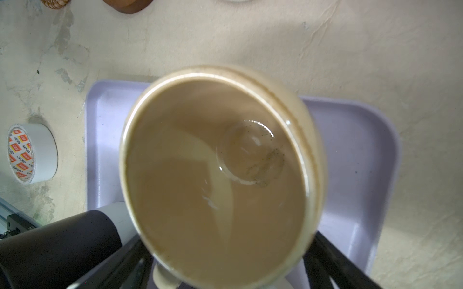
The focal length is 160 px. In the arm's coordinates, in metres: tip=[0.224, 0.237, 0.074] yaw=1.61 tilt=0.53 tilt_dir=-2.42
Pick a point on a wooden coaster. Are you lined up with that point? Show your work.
Wooden coaster: at (132, 9)
Spot straight below the gripper: (253, 196)
Offset right in the image ≈ -0.132 m
Offset up in the image ≈ 0.181 m
Image right, in the arm's axes = (cos(yaw), sin(yaw)) = (cos(1.61), sin(1.61)) = (-0.039, 0.999)
Image up, in the arm's axes = (-sin(yaw), cos(yaw)) = (-0.999, -0.039)
Move = offset right * image right + offset up * image up = -0.132 * (-0.039, 0.999) + 0.181 * (-0.999, -0.039) = (-0.176, -0.139) m
Target = tip + move = (0.224, 0.237) + (-0.176, -0.139) = (0.048, 0.098) m
Distance to move = sqrt((-0.176)^2 + (-0.139)^2) = 0.224 m
Lined up (within 0.02 m)? 0.224 >= 0.02, so no
